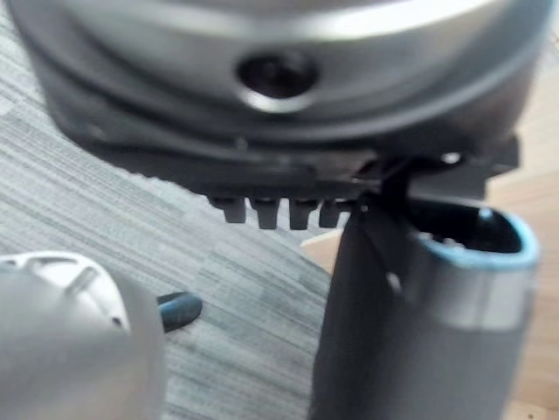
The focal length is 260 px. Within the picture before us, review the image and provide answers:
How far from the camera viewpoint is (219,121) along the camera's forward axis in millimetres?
43

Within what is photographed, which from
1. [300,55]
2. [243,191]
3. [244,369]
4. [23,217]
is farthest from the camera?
[244,369]

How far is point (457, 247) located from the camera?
0.163ft

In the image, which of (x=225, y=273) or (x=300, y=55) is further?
(x=225, y=273)

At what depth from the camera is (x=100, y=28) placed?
0.122 feet

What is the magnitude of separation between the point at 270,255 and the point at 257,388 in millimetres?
299

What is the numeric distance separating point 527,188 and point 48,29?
0.303 m

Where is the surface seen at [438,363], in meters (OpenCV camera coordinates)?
(0.026, 0.024, 0.046)

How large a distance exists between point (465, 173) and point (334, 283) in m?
0.041

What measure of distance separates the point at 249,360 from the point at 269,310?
0.114 m

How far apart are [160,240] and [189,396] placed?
32.2 centimetres

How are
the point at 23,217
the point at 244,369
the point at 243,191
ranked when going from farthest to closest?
the point at 244,369, the point at 23,217, the point at 243,191

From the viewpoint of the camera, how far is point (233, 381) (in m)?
0.563

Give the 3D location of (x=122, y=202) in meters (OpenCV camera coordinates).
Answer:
(-0.344, -0.049, 0.530)

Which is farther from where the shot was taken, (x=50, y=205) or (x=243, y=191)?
(x=50, y=205)

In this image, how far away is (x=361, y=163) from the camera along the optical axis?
2.05 inches

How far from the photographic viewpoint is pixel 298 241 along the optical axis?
2.276ft

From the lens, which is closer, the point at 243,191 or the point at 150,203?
the point at 243,191

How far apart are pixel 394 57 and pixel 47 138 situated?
2.226ft

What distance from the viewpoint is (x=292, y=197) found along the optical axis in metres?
0.076

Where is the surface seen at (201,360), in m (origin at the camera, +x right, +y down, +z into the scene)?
(-0.187, 0.279, 0.543)

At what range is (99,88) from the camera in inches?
1.63

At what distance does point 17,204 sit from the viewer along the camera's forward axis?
0.456m
